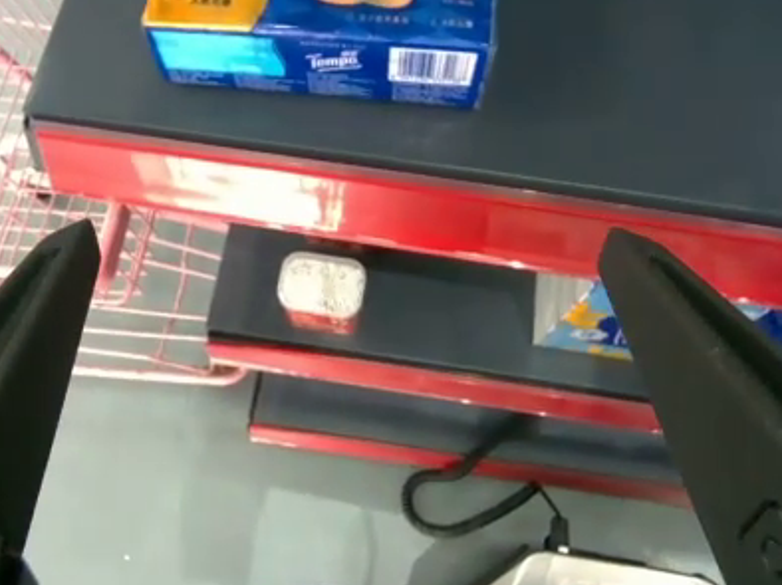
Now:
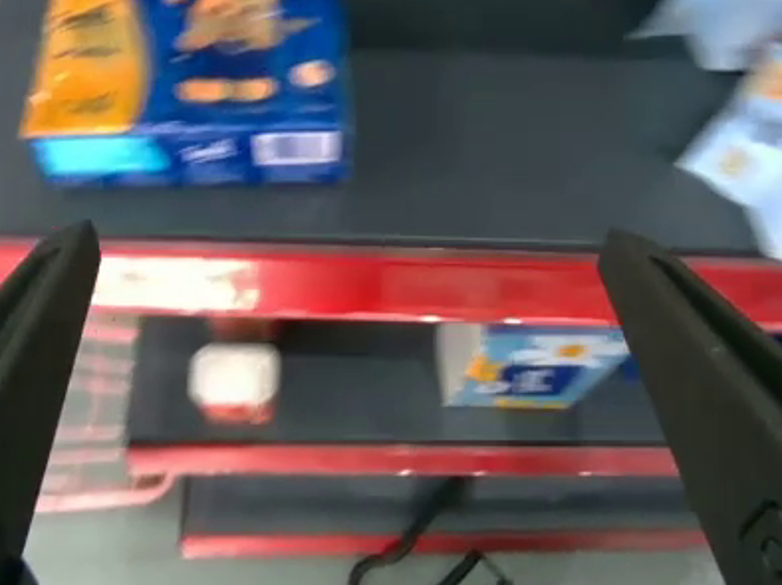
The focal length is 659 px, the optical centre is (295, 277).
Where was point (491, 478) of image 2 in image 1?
[558, 420]
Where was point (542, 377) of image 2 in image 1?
hidden
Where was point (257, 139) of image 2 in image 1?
[388, 53]
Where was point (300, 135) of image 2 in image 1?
[435, 53]
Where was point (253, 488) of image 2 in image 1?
[323, 389]
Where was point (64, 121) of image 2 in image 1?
[182, 13]
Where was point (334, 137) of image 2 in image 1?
[470, 59]
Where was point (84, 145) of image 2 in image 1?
[202, 41]
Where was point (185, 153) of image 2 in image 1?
[310, 60]
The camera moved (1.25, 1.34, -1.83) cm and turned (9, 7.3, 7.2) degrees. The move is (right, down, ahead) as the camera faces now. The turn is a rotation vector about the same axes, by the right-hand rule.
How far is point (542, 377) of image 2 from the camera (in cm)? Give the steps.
In image 1: hidden, so can't triangulate
Depth by eye: about 65.2 cm
